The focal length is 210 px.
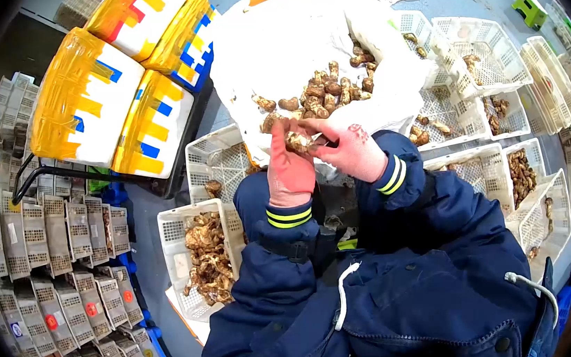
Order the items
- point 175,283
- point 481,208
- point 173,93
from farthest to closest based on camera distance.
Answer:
point 173,93 → point 175,283 → point 481,208

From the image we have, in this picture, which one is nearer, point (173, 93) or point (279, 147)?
point (279, 147)

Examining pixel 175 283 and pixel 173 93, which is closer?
pixel 175 283

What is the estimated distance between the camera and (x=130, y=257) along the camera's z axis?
119.2 cm

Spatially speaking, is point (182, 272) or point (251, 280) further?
point (182, 272)

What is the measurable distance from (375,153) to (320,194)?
607 millimetres

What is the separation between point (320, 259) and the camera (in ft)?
1.151

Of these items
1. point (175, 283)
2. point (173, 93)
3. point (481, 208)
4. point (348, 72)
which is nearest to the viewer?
point (481, 208)

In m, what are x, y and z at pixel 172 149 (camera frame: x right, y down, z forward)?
(-0.527, -0.140, 0.892)

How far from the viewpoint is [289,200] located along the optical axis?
31.3 cm

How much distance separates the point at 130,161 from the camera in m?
0.678

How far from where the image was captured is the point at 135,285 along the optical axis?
1.142m

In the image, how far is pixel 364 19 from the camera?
0.444 meters

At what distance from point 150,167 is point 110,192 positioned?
833 millimetres

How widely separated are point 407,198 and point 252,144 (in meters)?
0.375

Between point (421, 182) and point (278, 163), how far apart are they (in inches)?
8.41

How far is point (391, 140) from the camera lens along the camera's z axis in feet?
1.402

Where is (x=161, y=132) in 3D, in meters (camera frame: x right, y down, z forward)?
(-0.543, -0.203, 0.806)

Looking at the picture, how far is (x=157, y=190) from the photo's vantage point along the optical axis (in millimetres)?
893

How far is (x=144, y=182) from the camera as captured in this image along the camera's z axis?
2.961 feet

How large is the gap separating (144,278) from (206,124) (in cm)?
114.5

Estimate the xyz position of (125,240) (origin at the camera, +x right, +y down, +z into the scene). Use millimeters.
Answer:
(-993, 376, 1008)

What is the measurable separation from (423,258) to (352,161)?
168 mm
